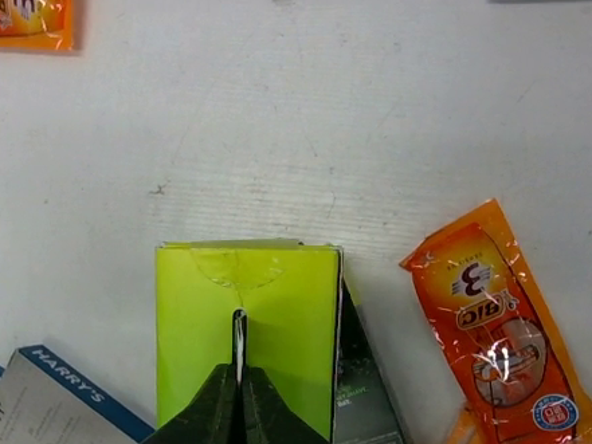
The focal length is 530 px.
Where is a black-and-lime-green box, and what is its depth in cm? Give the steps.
Location: (283, 319)
Edge pixels: (158, 333), (338, 341)
Apparent span = √((338 - 158)² + (341 - 333)²) = 180 px
Actual span ≈ 5.2 cm
Distance = focal length · actual span / apparent span = 530 · 5.2 / 180 = 15.3 cm
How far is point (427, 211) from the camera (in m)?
0.37
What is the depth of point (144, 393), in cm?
43.7
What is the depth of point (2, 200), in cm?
46.9
